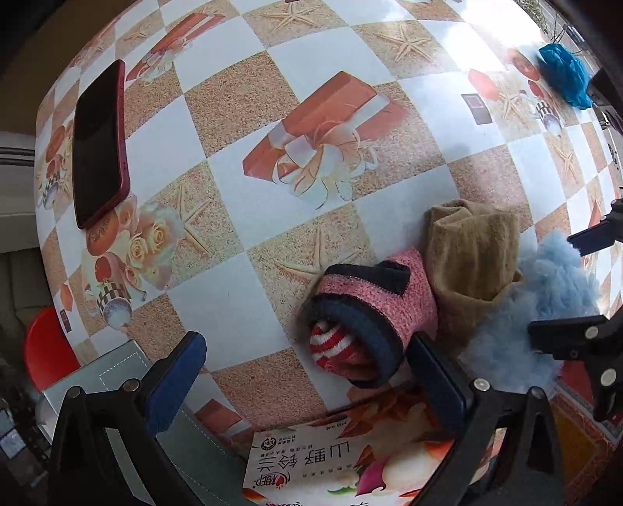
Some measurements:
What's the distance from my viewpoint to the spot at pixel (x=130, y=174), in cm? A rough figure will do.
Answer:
13 cm.
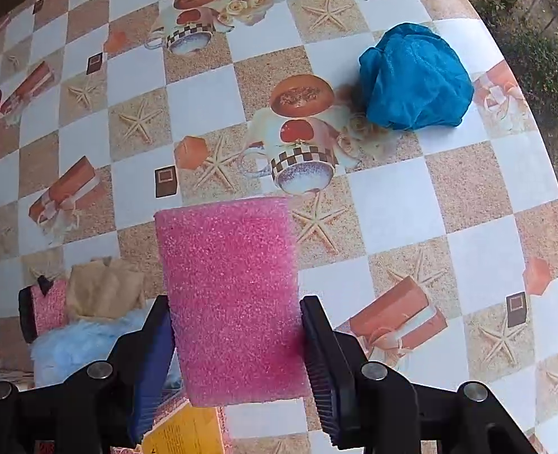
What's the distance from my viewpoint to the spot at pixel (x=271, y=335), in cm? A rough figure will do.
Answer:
11 cm.
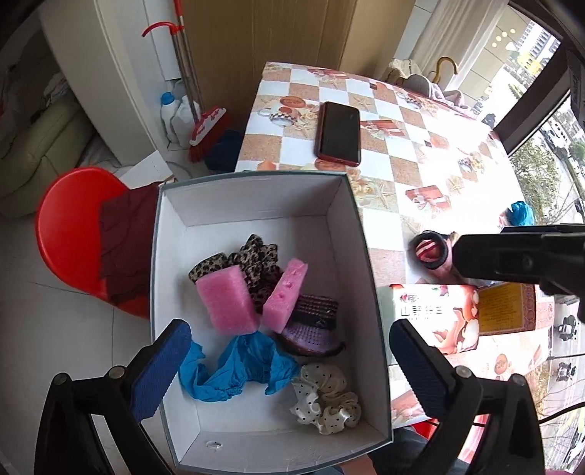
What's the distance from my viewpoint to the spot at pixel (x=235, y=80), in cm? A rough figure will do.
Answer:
77 cm.
